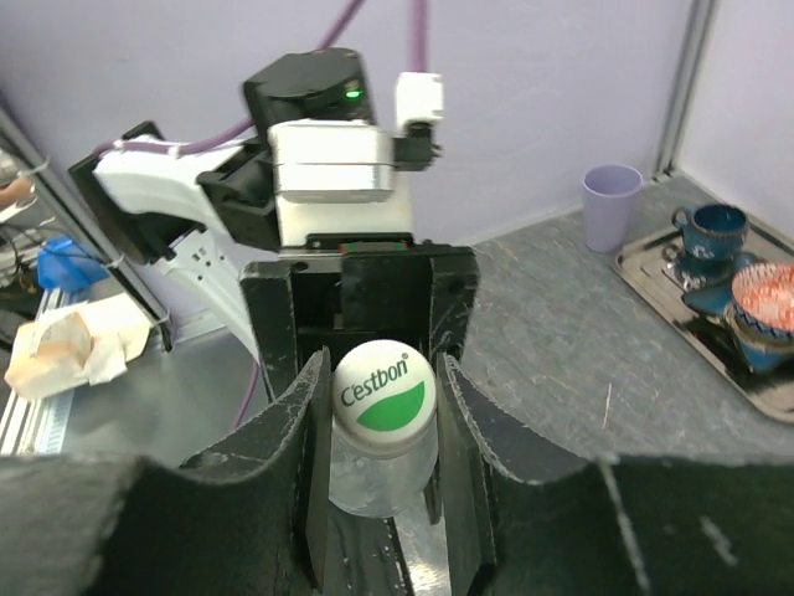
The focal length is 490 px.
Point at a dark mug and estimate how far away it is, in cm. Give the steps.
Position in the image: (712, 229)
Opposite edges: (709, 205), (709, 260)
Span in pixels = 260 − 205 = 55 px
Real span ≈ 8.8 cm
Depth = focal length × real span / span in pixels = 490 × 8.8 / 55 = 78.4 cm
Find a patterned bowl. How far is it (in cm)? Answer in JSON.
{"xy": [762, 286], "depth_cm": 66.4}
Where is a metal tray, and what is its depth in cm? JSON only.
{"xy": [643, 263], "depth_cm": 78.7}
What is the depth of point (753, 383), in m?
0.615
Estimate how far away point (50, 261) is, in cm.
94.8
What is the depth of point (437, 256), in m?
0.216
